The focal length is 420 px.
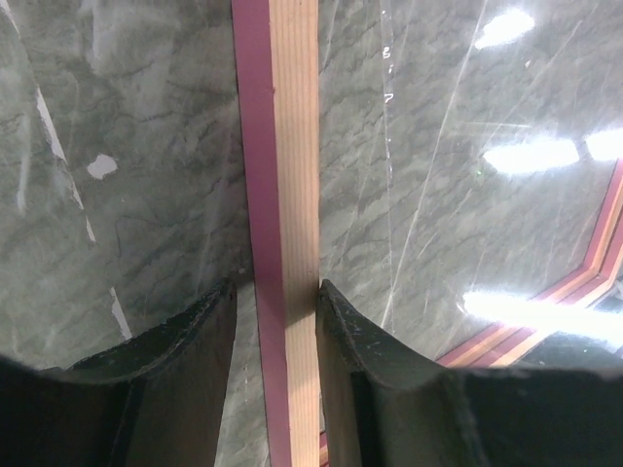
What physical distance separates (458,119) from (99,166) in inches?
6.08

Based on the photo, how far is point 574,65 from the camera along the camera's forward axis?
239 millimetres

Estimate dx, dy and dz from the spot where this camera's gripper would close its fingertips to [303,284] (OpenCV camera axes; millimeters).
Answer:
(10, -1, -3)

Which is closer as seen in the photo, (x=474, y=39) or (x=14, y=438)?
(x=14, y=438)

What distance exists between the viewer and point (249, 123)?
0.413 feet

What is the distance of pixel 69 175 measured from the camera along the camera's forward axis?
106mm

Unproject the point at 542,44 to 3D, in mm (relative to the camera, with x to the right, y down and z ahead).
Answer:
(114, -94, 213)

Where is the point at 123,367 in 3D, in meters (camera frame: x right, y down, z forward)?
(-0.032, 0.023, 0.069)

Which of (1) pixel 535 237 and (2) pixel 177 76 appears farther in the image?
(1) pixel 535 237

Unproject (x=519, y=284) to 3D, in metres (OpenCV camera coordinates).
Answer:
(0.148, 0.037, 0.305)

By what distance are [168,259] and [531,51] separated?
0.648ft

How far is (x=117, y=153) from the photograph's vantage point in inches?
4.39

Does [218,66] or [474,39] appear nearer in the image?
[218,66]

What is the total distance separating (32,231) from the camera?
0.346 ft

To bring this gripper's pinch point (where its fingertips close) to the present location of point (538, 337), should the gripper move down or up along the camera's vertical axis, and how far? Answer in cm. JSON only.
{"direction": "down", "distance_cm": 6.3}

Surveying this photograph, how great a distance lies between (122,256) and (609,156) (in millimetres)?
345

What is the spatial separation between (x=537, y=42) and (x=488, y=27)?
4.4cm

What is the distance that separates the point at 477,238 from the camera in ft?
0.805

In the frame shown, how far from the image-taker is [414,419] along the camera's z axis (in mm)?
45

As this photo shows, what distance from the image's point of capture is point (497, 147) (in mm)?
223

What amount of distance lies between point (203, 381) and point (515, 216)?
0.228 metres

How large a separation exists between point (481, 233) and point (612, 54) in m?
0.138

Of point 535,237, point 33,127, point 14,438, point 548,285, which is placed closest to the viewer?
point 14,438

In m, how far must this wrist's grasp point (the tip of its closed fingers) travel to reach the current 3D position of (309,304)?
0.014

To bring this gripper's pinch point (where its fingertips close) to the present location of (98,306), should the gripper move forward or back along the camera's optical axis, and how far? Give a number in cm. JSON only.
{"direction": "back", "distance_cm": 2.5}

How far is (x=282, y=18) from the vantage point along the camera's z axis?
0.107 meters

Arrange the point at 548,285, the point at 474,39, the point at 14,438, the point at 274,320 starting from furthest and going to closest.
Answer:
the point at 548,285 → the point at 474,39 → the point at 274,320 → the point at 14,438
